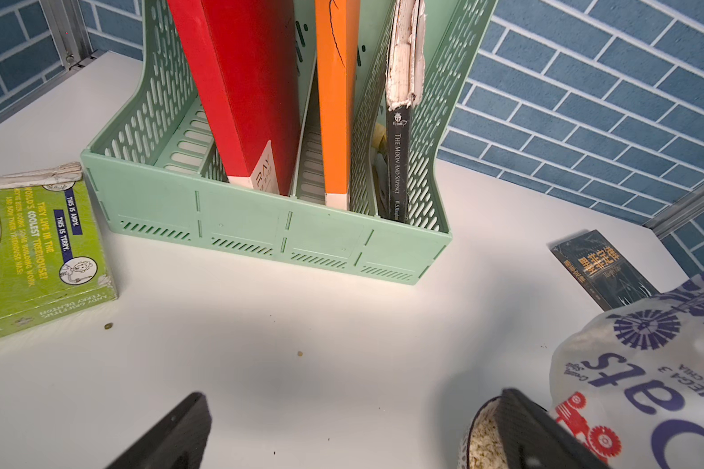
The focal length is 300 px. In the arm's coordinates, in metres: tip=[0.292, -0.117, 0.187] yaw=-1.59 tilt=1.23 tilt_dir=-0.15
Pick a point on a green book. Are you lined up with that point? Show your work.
Green book: pixel (4, 263)
Spot straight below the gripper: (273, 465)
Offset right in the image: about -0.219 m
Offset up in the image: about 0.107 m
Image right, in the arm's axes = (cos(yaw), sin(yaw)) = (cos(-1.59), sin(-1.59)) = (-0.019, -1.000)
Image up, in the arm's axes = (-sin(yaw), cos(yaw)) = (1.000, -0.019)
Move = offset right * image right + offset up * image up = -0.219 * (-0.019, -1.000) + 0.107 * (1.000, -0.019) = (0.111, 0.217) m
Target = tip + move = (0.292, -0.117) + (0.111, 0.217) = (0.403, 0.100) m
Length of the move = sqrt(0.111^2 + 0.217^2) = 0.244 m
Lined up (within 0.02 m)? 0.244 >= 0.02, so no
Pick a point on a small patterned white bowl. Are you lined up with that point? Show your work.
Small patterned white bowl: pixel (465, 449)
Spot straight below the gripper: (273, 465)
Offset right in the image: about 0.128 m
Offset up in the image: about 0.007 m
Image right, in the arm's axes = (cos(yaw), sin(yaw)) = (cos(-1.59), sin(-1.59)) = (-0.019, -1.000)
Image up, in the arm's axes = (-sin(yaw), cos(yaw)) = (1.000, -0.019)
Move = offset right * image right + offset up * image up = 0.128 * (-0.019, -1.000) + 0.007 * (1.000, -0.019) = (0.005, -0.128) m
Target = tip + move = (0.292, -0.117) + (0.005, -0.128) = (0.297, -0.245) m
Length of the move = sqrt(0.005^2 + (-0.128)^2) = 0.128 m
Lined up (within 0.02 m)? 0.128 >= 0.02, so no
